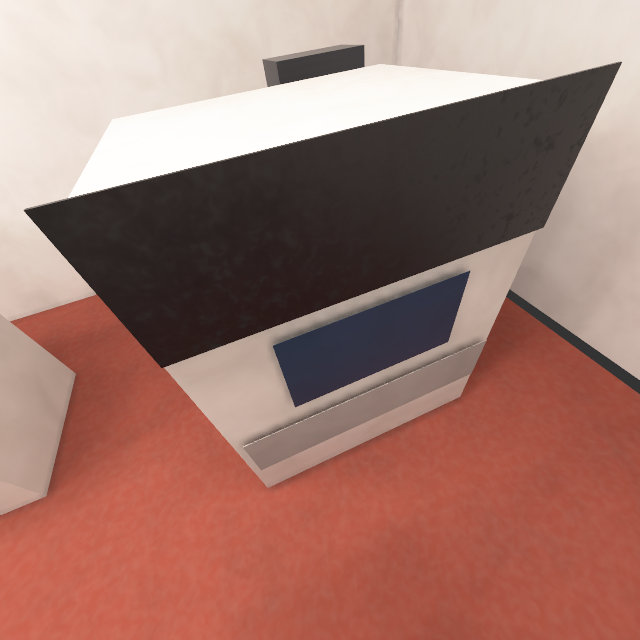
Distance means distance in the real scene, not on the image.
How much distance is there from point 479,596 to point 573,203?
2.274 m

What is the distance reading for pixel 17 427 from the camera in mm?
1798

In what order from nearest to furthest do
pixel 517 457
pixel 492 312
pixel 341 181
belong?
pixel 341 181, pixel 492 312, pixel 517 457

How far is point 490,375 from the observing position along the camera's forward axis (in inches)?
80.46

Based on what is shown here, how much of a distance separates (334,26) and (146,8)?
4.870 ft

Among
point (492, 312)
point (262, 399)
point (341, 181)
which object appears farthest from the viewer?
point (492, 312)

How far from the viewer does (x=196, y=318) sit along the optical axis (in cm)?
73.8

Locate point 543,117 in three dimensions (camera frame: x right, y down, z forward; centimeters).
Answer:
(56.8, -51.4, 74.5)

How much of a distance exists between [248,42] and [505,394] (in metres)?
3.360

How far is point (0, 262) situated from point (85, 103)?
5.564ft

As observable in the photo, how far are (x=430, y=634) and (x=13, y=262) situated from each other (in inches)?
163.87

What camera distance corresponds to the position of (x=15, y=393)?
1869 millimetres

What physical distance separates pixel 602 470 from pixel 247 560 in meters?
1.938

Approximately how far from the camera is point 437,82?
1052mm

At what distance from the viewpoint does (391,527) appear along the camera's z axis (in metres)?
1.514

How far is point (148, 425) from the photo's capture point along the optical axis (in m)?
2.077

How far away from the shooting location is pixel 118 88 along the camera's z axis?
2.311 metres

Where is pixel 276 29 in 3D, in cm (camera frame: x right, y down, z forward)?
(-36.1, -241.4, 243.7)

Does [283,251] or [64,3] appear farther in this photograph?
[64,3]

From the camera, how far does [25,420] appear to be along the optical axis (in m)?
1.869

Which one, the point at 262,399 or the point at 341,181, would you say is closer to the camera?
the point at 341,181

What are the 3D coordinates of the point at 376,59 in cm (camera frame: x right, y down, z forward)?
(54.7, -252.4, 284.1)

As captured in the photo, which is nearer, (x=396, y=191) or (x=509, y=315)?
(x=396, y=191)
